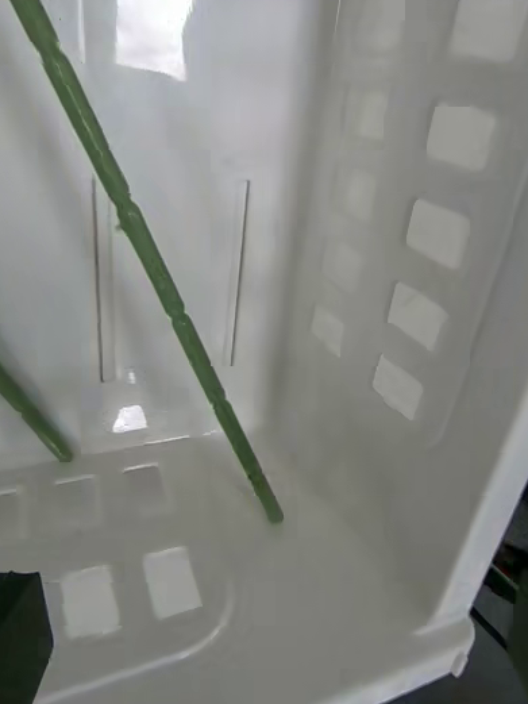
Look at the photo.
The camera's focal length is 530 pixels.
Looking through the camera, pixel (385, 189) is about 6 inches away.
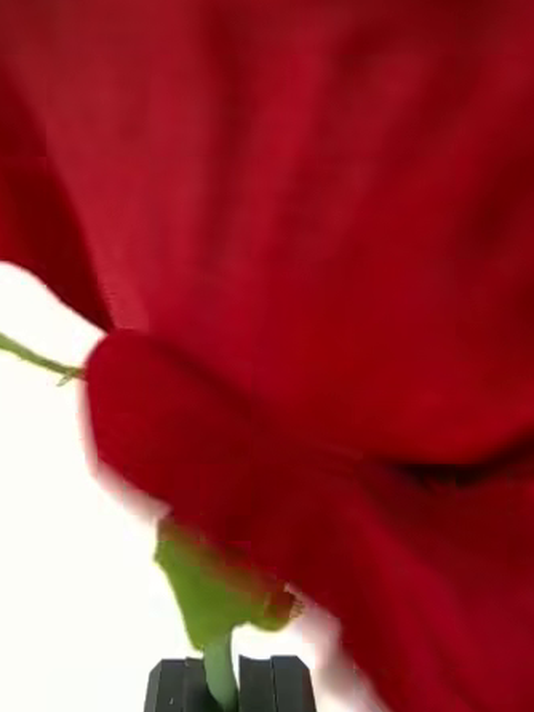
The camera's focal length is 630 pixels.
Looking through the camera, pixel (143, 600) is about 12 inches away.
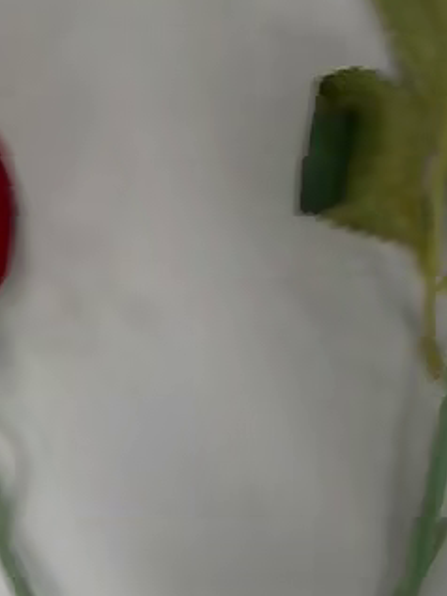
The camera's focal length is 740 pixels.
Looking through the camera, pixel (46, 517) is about 9 inches away.
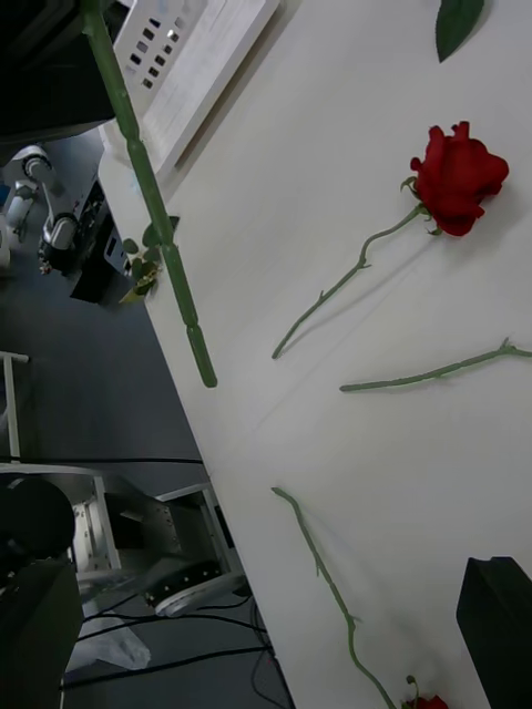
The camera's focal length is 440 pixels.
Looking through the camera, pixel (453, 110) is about 17 inches away.
